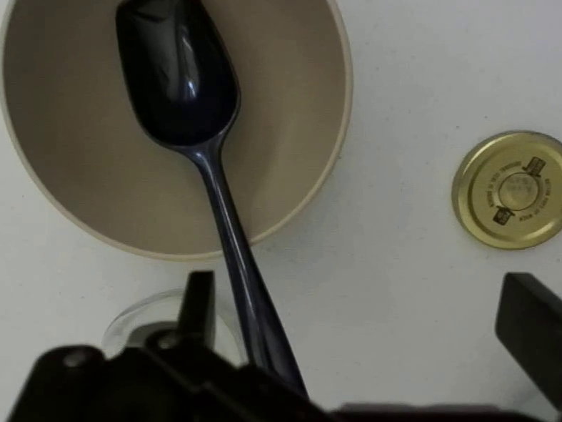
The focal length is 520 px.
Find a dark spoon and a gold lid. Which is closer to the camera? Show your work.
Dark spoon: pixel (178, 70), depth ~ 25.1 cm
Gold lid: pixel (517, 184), depth ~ 28.7 cm
Depths: 25.1 < 28.7
Closer: dark spoon
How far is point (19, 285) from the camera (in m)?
0.325
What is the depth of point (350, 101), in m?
0.217
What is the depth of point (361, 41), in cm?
28.3
